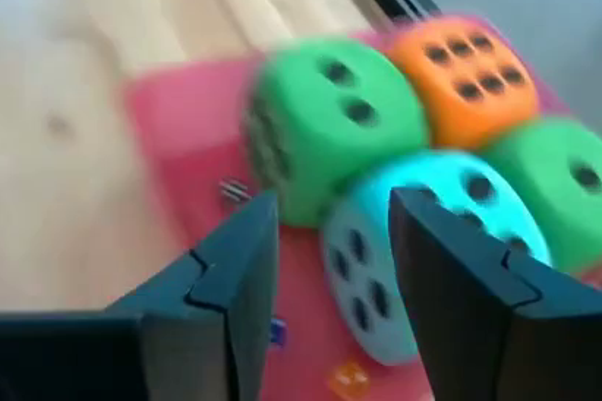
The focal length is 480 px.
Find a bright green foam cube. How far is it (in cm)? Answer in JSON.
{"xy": [334, 120], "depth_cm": 23.0}
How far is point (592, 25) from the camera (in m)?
2.158
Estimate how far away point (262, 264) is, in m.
0.082
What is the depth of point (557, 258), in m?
0.230
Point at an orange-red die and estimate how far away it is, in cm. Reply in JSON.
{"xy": [465, 70], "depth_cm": 27.3}
